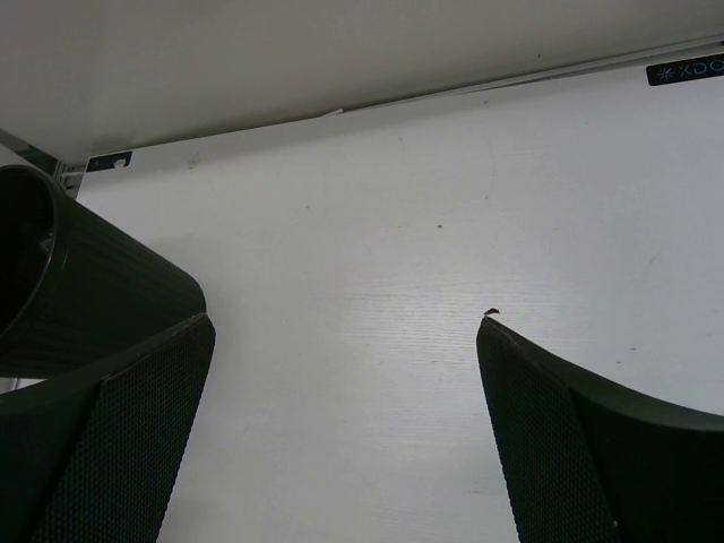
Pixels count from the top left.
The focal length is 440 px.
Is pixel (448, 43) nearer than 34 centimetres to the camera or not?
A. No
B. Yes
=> A
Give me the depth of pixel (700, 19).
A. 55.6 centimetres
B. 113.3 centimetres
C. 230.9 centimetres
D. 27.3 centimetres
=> A
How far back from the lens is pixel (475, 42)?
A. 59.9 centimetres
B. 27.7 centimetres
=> A
